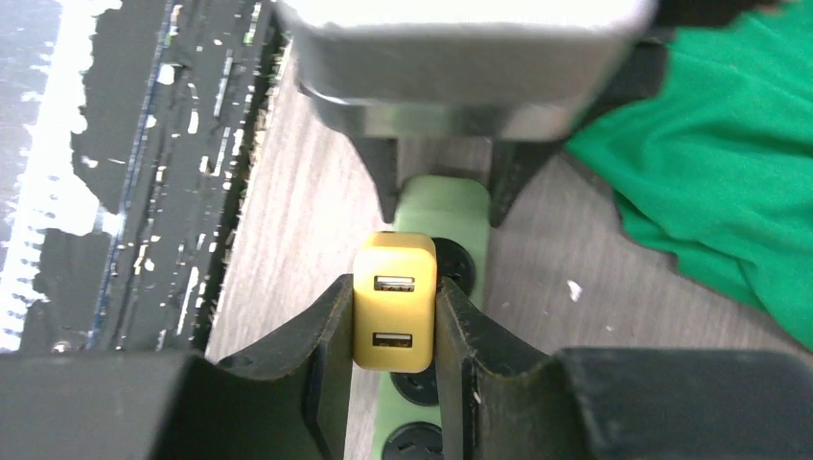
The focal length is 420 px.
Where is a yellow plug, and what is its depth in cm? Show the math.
Pixel: (396, 259)
Edge pixels: (394, 233), (394, 371)
Apparent span = 371 − 233 = 138 px
Physical span ≈ 4.3 cm
Depth = focal length × physical span / apparent span = 420 × 4.3 / 138 = 13.1 cm
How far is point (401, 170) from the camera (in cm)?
23.1
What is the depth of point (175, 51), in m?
0.242
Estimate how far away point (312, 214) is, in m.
0.236
